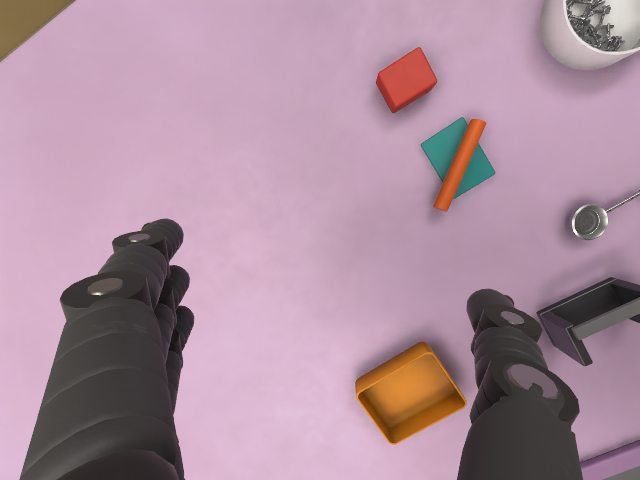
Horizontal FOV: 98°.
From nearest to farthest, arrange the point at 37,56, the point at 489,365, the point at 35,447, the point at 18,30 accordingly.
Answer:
the point at 35,447 → the point at 489,365 → the point at 37,56 → the point at 18,30

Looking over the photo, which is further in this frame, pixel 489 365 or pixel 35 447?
pixel 489 365

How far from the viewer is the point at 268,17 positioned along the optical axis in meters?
0.379

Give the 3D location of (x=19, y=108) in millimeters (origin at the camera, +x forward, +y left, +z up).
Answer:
(424, 458, 200)

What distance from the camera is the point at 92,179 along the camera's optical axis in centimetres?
43.0

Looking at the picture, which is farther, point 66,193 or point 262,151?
point 66,193

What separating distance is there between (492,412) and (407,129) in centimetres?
37.7

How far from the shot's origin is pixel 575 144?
14.55 inches

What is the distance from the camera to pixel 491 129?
14.77 inches

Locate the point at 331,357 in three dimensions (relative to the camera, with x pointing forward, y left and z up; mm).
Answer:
(438, -18, -185)

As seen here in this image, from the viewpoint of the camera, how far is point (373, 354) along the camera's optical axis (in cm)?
43.2

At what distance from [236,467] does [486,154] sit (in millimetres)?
637

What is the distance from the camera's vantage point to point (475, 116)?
0.375 meters

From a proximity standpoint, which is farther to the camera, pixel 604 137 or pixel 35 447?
pixel 604 137

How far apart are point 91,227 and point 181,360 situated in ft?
1.457

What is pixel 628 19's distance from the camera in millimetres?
343

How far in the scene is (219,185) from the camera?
415 millimetres

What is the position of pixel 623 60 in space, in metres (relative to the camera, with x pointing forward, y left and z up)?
(0.352, -0.384, 0.227)

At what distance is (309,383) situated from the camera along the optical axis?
1.466 feet

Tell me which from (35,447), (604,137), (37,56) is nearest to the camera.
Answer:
(35,447)

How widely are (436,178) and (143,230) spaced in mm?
373

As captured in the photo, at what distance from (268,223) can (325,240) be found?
89 millimetres

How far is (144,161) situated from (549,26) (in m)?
0.570
